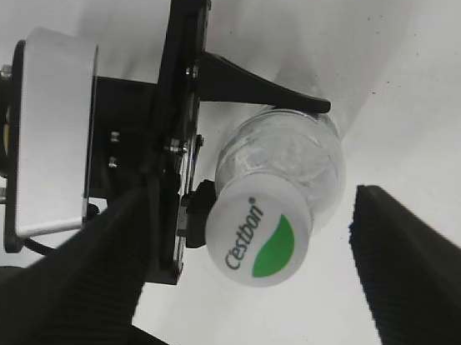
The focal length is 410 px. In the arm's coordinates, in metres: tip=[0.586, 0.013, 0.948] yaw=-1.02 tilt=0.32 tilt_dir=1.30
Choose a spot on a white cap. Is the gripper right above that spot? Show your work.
White cap: pixel (258, 225)
Going straight down, the gripper lands at: (252, 218)
Offset right in the image ≈ 0.002 m
Offset up in the image ≈ 0.000 m
Image right, in the arm's axes = (cos(yaw), sin(yaw)) = (cos(-1.02), sin(-1.02)) = (0.523, -0.852)
Image up, in the arm's axes = (-sin(yaw), cos(yaw)) = (0.852, 0.523)
Move = offset right × image right + offset up × image up = 0.002 × (0.523, -0.852) + 0.000 × (0.852, 0.523) = (0.001, -0.002) m
New position = tip + move = (0.586, 0.013) + (0.001, -0.002) = (0.587, 0.011) m
Length of the move = √(0.001² + (-0.002)²) = 0.002 m
Lined up (within 0.02 m)? 0.002 < 0.02, so yes
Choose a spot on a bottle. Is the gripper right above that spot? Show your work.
Bottle: pixel (279, 173)
Going straight down, the gripper lands at: (252, 218)
Offset right in the image ≈ 0.005 m
Offset up in the image ≈ 0.008 m
Image right, in the arm's axes = (cos(yaw), sin(yaw)) = (cos(-1.02), sin(-1.02)) = (0.523, -0.852)
Image up, in the arm's axes = (-sin(yaw), cos(yaw)) = (0.852, 0.523)
Move = offset right × image right + offset up × image up = 0.005 × (0.523, -0.852) + 0.008 × (0.852, 0.523) = (0.009, 0.000) m
New position = tip + move = (0.586, 0.013) + (0.009, 0.000) = (0.595, 0.013) m
Length of the move = √(0.009² + 0.000²) = 0.009 m
Lined up (within 0.02 m)? 0.009 < 0.02, so yes
